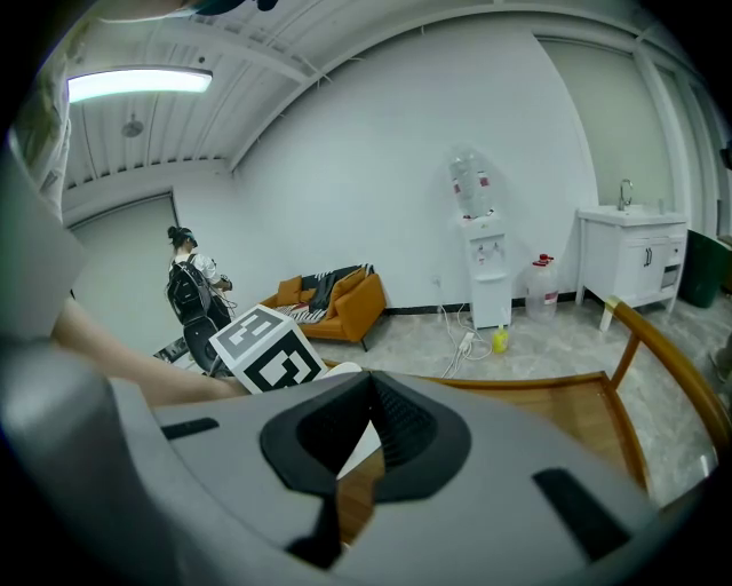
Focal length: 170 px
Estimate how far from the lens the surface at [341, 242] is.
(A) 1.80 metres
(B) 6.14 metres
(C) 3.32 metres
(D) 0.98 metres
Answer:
(A)
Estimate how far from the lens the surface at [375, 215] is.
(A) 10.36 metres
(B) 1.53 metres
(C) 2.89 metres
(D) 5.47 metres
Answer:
(B)
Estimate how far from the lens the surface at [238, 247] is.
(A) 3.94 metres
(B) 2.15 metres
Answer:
(B)
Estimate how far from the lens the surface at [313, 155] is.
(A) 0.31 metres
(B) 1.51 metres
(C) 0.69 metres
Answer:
(B)
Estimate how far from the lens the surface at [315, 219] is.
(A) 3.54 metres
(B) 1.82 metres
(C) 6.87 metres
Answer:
(B)
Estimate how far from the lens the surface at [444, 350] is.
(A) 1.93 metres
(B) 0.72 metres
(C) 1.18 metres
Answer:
(C)
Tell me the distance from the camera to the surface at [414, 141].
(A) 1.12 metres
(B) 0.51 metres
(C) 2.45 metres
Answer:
(A)
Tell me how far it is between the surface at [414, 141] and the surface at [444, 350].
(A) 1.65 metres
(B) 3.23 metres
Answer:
(A)
